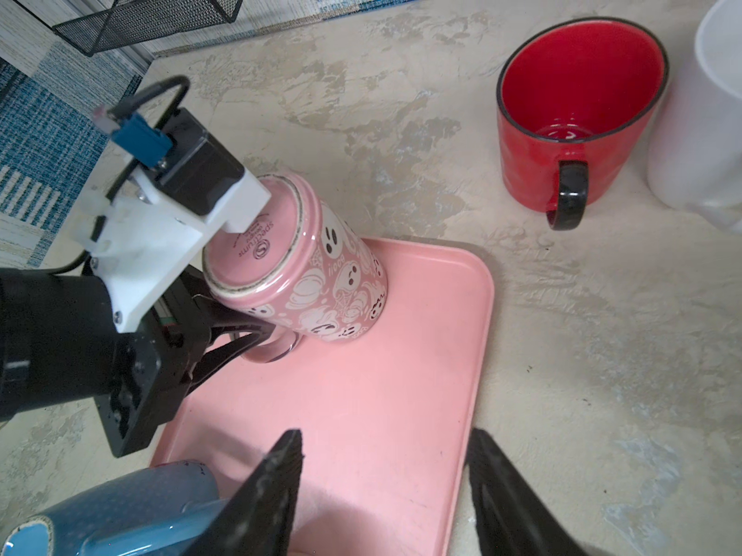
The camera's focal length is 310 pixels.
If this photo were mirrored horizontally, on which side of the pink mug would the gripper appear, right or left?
left
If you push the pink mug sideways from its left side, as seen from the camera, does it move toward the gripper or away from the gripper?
toward the gripper
